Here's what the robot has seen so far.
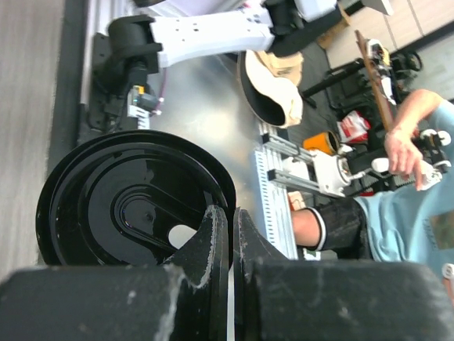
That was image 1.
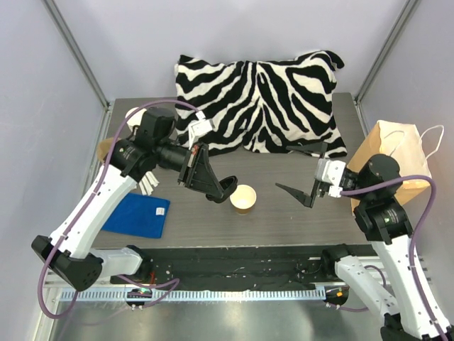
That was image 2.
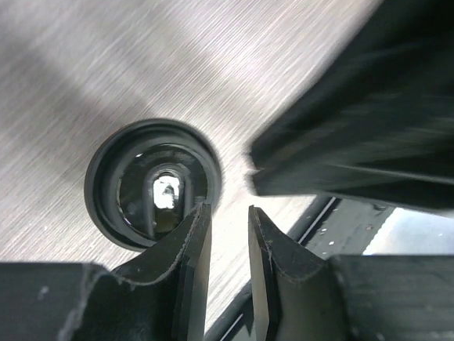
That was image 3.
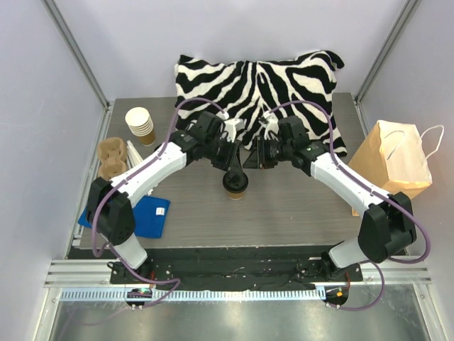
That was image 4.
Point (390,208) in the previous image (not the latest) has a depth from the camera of 47.6 cm.
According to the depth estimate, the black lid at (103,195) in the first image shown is 15.6 cm from the camera.
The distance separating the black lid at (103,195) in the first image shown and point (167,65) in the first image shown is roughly 38.5 cm.
